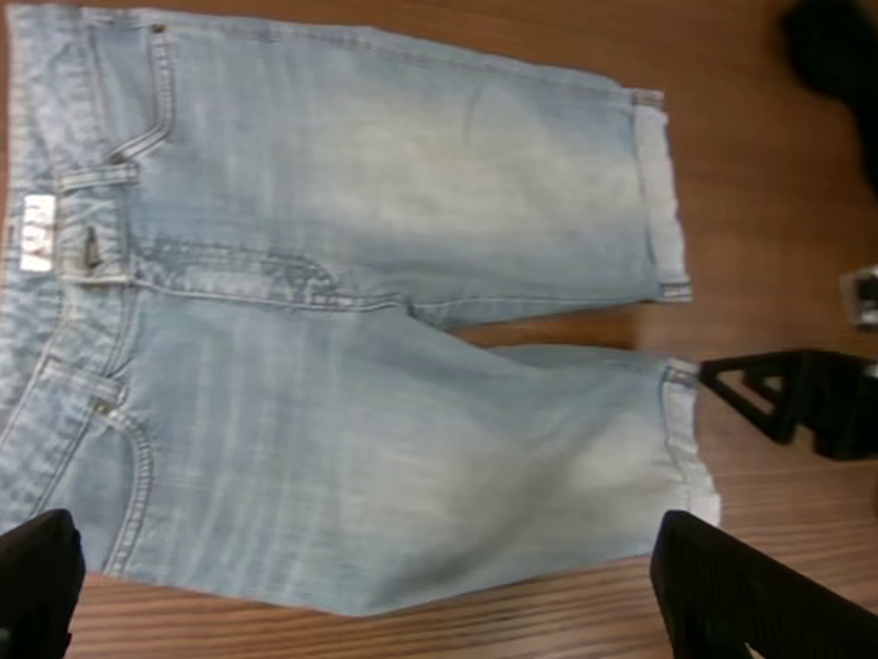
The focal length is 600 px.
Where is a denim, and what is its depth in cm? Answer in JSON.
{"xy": [341, 191], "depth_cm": 44.9}
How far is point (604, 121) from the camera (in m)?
0.530
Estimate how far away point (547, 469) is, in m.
0.451
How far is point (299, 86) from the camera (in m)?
0.453
